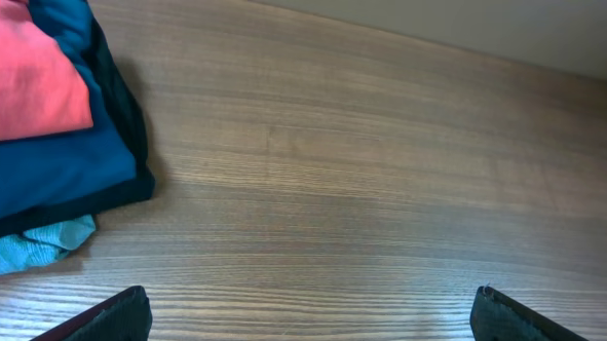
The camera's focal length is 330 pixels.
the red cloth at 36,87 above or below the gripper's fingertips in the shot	above
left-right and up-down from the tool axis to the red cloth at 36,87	199 millimeters left, then 31 millimeters up
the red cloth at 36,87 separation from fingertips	266 millimeters
